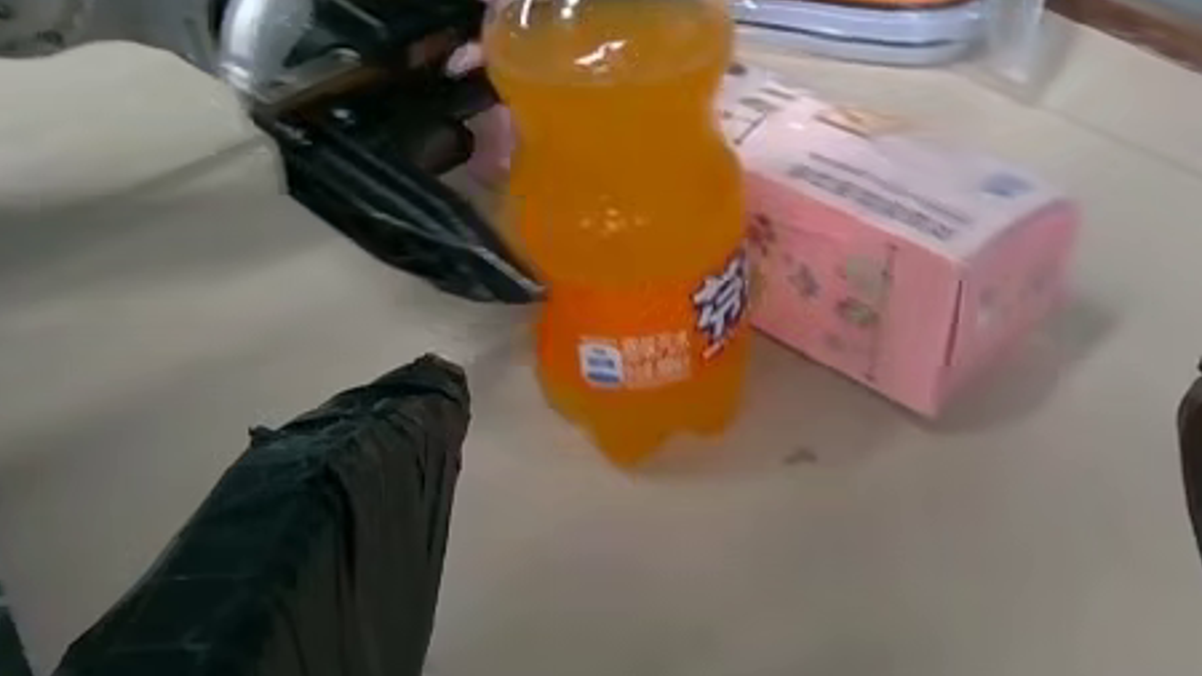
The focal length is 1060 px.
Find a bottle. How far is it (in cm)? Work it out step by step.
Position in the image: (607, 28)
Endpoints: (515, 151), (720, 129)
Span in the image = √((720 − 515)² + (151 − 129)²) = 206 px
Physical span ≈ 4.7 cm
Depth = focal length × physical span / span in the image = 1060 × 4.7 / 206 = 24.2 cm
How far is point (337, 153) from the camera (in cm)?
28.2
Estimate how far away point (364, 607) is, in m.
0.07
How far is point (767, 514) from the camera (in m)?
0.27
